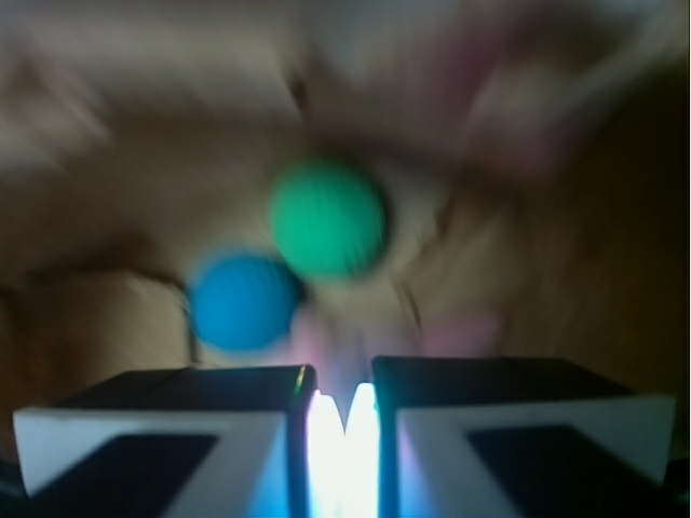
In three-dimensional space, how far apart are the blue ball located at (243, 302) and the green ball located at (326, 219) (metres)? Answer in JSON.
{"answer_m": 0.040}
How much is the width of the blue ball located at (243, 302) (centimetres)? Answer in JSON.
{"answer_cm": 4.0}
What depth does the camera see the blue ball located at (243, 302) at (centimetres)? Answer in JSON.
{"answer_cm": 12.1}
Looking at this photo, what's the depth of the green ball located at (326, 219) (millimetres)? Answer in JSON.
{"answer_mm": 111}
